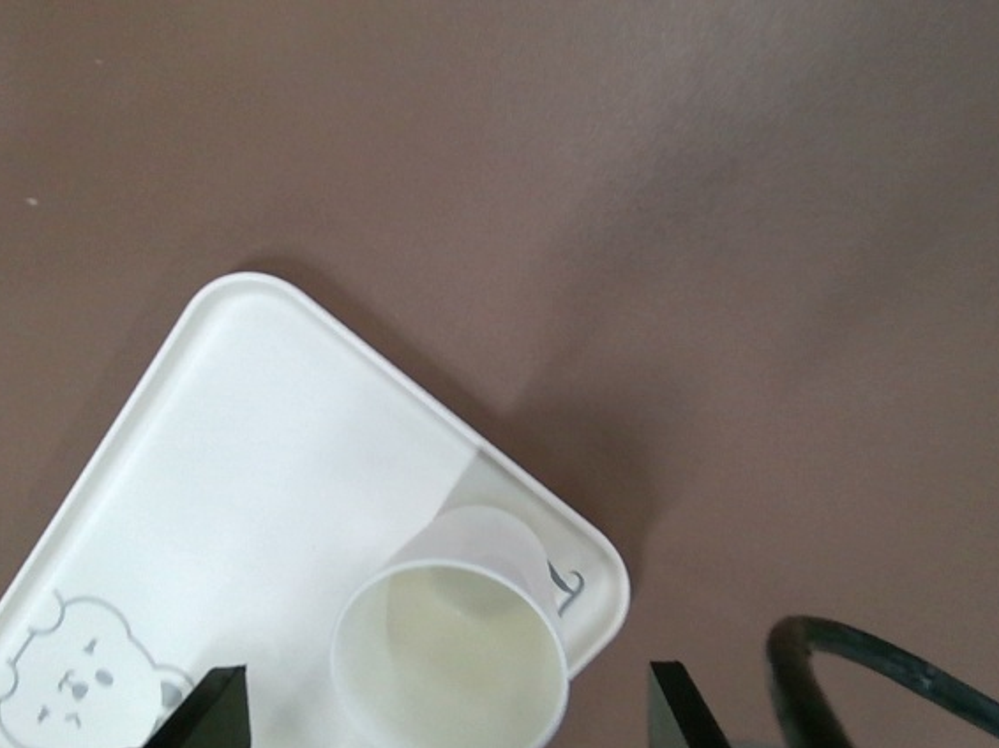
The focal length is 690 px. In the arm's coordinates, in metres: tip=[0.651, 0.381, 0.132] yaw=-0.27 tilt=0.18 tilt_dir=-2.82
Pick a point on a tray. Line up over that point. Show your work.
Tray: pixel (270, 459)
Going straight down, the gripper lands at: (494, 546)
Gap right in the picture ≈ -0.102 m
Gap up in the picture ≈ 0.019 m
Picture right, in the arm's axes = (cos(yaw), sin(yaw)) = (cos(-0.27), sin(-0.27)) = (0.964, -0.267)
Picture up, in the arm's axes = (-sin(yaw), cos(yaw)) = (0.267, 0.964)
Move = gap right × picture right + gap up × picture up = -0.102 × (0.964, -0.267) + 0.019 × (0.267, 0.964) = (-0.093, 0.046) m
Goal = tip + move = (0.651, 0.381) + (-0.093, 0.046) = (0.558, 0.427) m
Distance to move = √((-0.093)² + 0.046²) = 0.104 m
Already lined up (within 0.02 m)? 0.104 ≥ 0.02, so no
